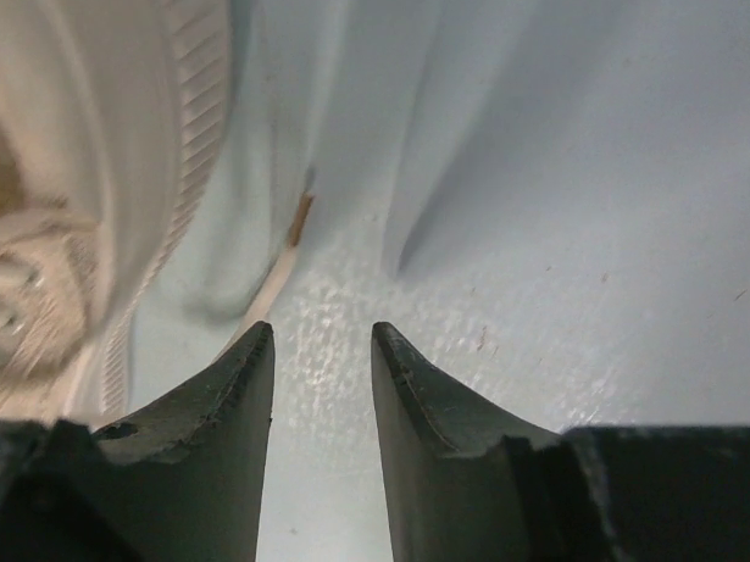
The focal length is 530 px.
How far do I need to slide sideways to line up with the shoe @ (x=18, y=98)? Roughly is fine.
5 cm to the left
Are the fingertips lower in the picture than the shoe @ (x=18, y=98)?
yes
